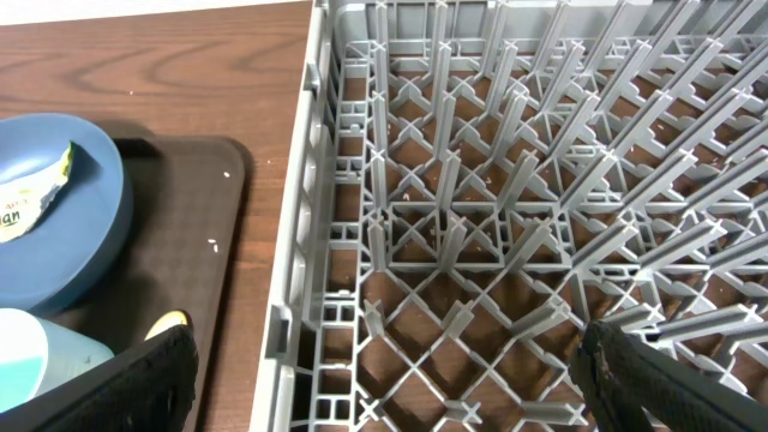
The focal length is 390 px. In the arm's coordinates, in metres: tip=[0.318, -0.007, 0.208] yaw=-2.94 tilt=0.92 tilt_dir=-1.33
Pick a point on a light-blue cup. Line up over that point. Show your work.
Light-blue cup: pixel (49, 353)
Spot straight below the gripper: (395, 399)
Gap right in the image: about -0.203 m
Gap up in the image: about 0.020 m
Image right, in the arm's axes = (cos(yaw), sin(yaw)) = (cos(-2.94), sin(-2.94)) = (-0.980, -0.200)
Image up, in the arm's axes = (-sin(yaw), cos(yaw)) = (0.200, -0.980)
Move = gap right * image right + gap up * image up = -0.203 * (-0.980, -0.200) + 0.020 * (0.200, -0.980) = (0.203, 0.021) m
Goal = tip + move = (0.318, -0.007) + (0.203, 0.021) = (0.521, 0.014) m
Distance to move = sqrt(0.203^2 + 0.021^2) = 0.204 m
Lined up to begin with (within 0.02 m)? 0.204 >= 0.02, so no
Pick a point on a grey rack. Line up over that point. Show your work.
Grey rack: pixel (615, 101)
Spot straight below the gripper: (395, 399)
Gap right in the image: about 0.210 m
Gap up in the image: about 0.252 m
Image right, in the arm's axes = (cos(yaw), sin(yaw)) = (cos(-2.94), sin(-2.94)) = (-0.980, -0.200)
Image up, in the arm's axes = (-sin(yaw), cos(yaw)) = (0.200, -0.980)
Move = gap right * image right + gap up * image up = 0.210 * (-0.980, -0.200) + 0.252 * (0.200, -0.980) = (-0.155, -0.289) m
Goal = tip + move = (0.318, -0.007) + (-0.155, -0.289) = (0.163, -0.296) m
Distance to move = sqrt((-0.155)^2 + (-0.289)^2) = 0.328 m
Lined up to begin with (within 0.02 m)? 0.328 >= 0.02, so no
